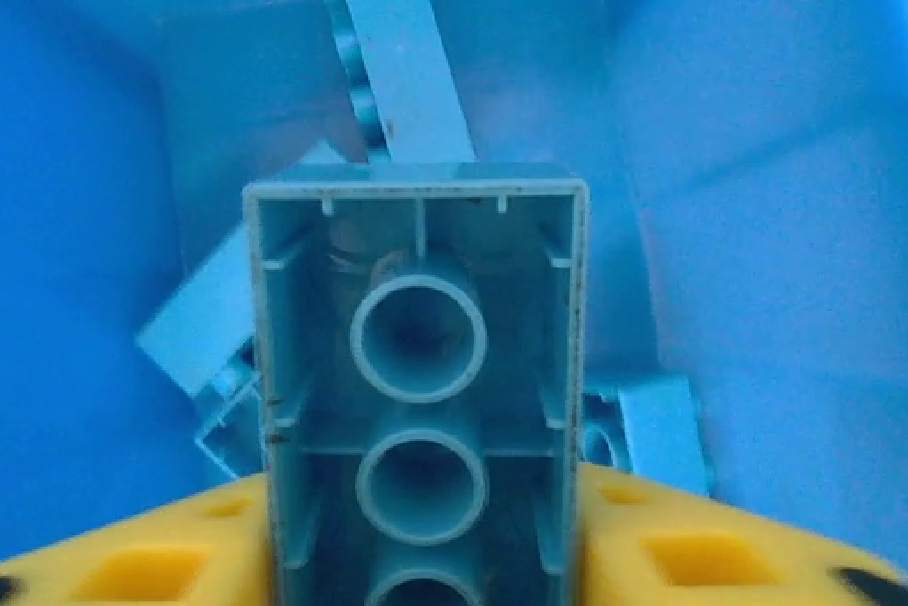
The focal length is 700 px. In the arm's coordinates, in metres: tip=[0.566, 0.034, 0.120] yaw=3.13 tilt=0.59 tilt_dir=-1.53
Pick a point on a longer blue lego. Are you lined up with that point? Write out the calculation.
Longer blue lego: at (471, 564)
Spot straight below the gripper: (424, 499)
Error right in the image ≈ 0.005 m
Error up in the image ≈ -0.003 m
Image right, in the arm's axes = (cos(yaw), sin(yaw)) = (cos(3.13), sin(3.13)) = (-1.000, 0.012)
Image up, in the arm's axes = (-sin(yaw), cos(yaw)) = (-0.012, -1.000)
Move = error right · image right + error up · image up = 0.005 · (-1.000, 0.012) + (-0.003) · (-0.012, -1.000) = (-0.005, 0.003) m
New position = tip + move = (0.566, 0.034) + (-0.005, 0.003) = (0.561, 0.037) m
Distance to move = √((-0.005)² + 0.003²) = 0.006 m
Lined up (within 0.02 m)? 0.006 < 0.02, so yes
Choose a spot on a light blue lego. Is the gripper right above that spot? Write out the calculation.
Light blue lego: at (388, 41)
Spot straight below the gripper: (424, 499)
Error right in the image ≈ -0.009 m
Error up in the image ≈ 0.090 m
Image right, in the arm's axes = (cos(yaw), sin(yaw)) = (cos(3.13), sin(3.13)) = (-1.000, 0.012)
Image up, in the arm's axes = (-sin(yaw), cos(yaw)) = (-0.012, -1.000)
Move = error right · image right + error up · image up = -0.009 · (-1.000, 0.012) + 0.090 · (-0.012, -1.000) = (0.008, -0.090) m
New position = tip + move = (0.566, 0.034) + (0.008, -0.090) = (0.574, -0.056) m
Distance to move = √(0.008² + (-0.090)²) = 0.090 m
Lined up (within 0.02 m)? 0.090 ≥ 0.02, so no
